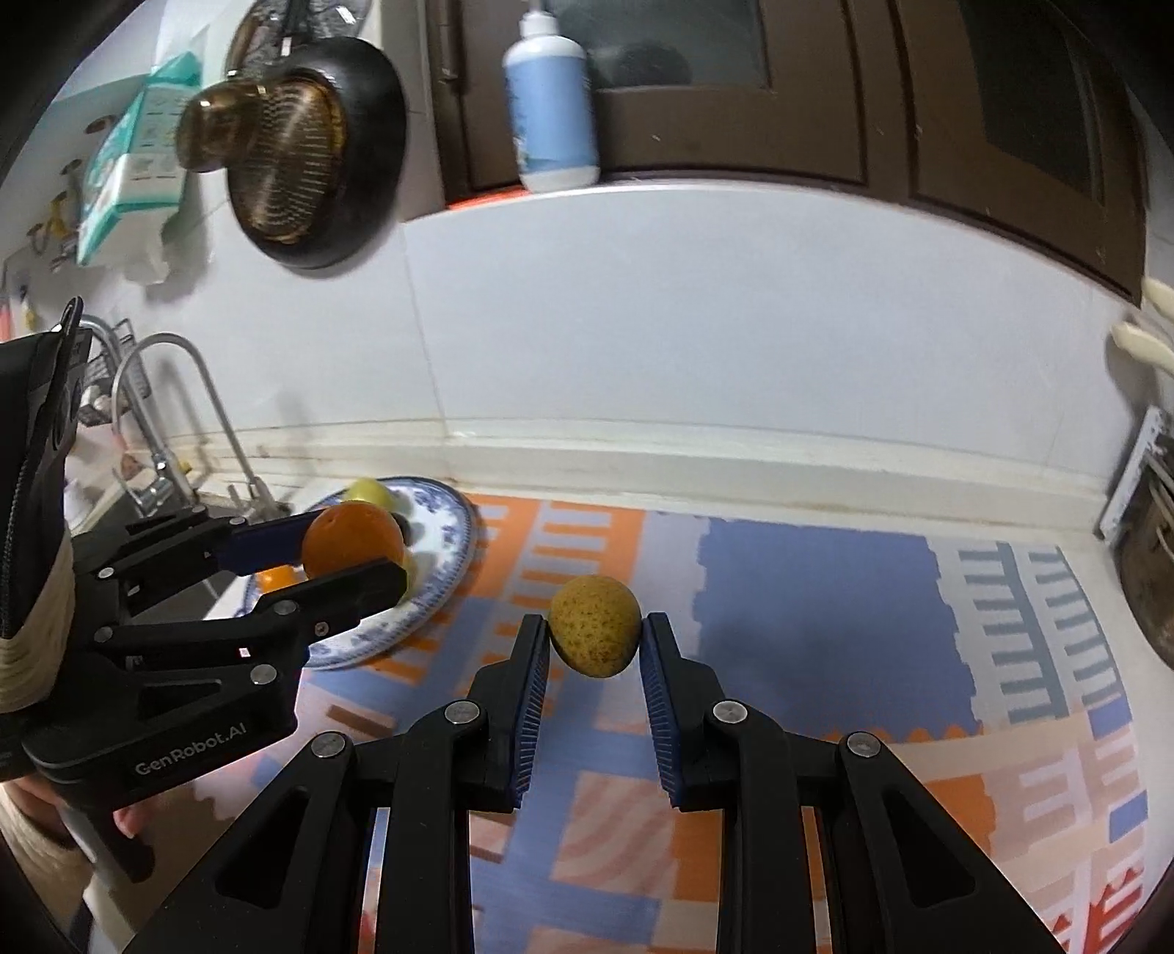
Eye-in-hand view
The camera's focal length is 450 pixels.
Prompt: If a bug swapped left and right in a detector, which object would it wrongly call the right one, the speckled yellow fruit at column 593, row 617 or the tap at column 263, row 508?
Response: the tap

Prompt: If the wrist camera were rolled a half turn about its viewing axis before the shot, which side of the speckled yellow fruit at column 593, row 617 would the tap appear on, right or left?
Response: right

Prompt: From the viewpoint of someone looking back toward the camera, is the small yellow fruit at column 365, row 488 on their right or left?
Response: right

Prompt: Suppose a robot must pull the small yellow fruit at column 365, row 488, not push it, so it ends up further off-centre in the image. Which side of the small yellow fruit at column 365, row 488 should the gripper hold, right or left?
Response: left

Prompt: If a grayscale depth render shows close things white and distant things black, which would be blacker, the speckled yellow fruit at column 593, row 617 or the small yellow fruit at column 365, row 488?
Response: the small yellow fruit

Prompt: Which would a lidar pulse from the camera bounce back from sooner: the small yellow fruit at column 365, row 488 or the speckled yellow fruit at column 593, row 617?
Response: the speckled yellow fruit

